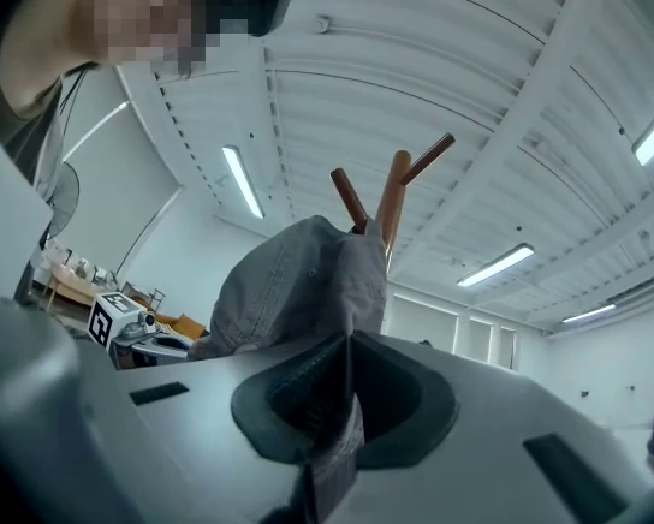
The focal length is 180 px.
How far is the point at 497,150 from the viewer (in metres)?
0.777

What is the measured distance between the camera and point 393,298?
3114 millimetres

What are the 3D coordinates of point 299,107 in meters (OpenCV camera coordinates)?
(-0.269, -1.304, 1.241)

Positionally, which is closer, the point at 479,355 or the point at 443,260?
the point at 443,260

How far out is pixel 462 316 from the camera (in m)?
2.951

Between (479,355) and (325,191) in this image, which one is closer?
(325,191)

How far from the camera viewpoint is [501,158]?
0.771 m

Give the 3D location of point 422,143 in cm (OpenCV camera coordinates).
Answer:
(73.5, -92.4, 112.4)

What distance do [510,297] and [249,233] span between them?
5221mm

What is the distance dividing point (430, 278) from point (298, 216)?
2499 mm

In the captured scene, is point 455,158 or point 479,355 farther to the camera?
point 479,355

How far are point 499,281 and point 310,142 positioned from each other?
333.7 cm

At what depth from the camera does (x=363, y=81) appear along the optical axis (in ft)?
2.899

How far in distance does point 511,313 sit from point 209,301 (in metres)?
5.944

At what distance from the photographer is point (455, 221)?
1644 mm

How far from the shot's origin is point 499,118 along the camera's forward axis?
66.6 cm

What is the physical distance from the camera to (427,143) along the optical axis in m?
1.105
